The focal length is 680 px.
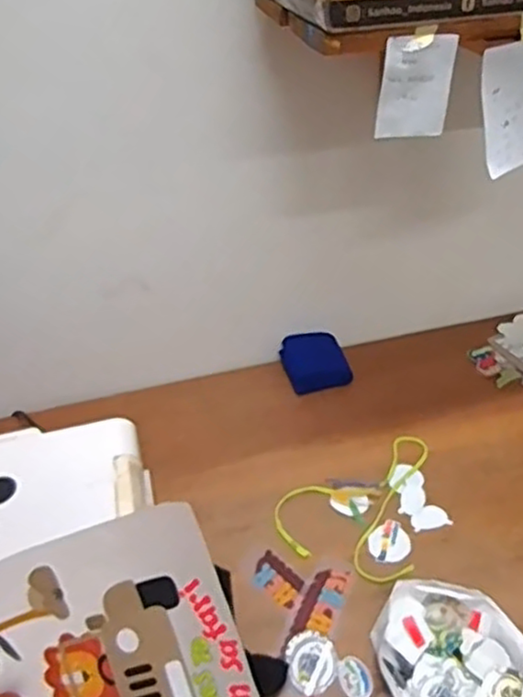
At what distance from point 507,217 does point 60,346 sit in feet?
2.746

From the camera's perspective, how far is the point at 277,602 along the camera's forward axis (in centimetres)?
91.2

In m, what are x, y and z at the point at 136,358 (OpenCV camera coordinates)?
(-0.225, 0.016, 1.247)

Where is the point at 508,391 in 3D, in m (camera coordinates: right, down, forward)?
(0.442, 0.076, 1.186)

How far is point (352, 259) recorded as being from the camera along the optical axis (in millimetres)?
1215

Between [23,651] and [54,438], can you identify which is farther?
[54,438]

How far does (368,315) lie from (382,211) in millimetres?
211

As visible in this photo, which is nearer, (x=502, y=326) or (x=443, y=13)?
(x=443, y=13)

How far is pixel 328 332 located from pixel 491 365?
30.6 centimetres

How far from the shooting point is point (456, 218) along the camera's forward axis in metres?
1.191

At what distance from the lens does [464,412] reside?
115.1cm

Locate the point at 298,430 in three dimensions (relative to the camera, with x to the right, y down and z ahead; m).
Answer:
(0.063, 0.136, 1.141)

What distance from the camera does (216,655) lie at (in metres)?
0.299

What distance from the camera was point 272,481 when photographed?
1.070 metres

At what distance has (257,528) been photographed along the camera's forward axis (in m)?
1.001

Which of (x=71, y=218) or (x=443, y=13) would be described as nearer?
(x=443, y=13)

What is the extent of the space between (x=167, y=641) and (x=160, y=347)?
3.138 ft

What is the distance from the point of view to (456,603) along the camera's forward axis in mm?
856

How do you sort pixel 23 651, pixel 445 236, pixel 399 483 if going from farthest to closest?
1. pixel 445 236
2. pixel 399 483
3. pixel 23 651

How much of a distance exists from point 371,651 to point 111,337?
2.212 feet

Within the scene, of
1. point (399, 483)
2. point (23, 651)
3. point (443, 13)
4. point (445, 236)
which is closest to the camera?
point (23, 651)

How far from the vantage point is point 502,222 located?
3.952ft

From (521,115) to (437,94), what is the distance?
0.115 m
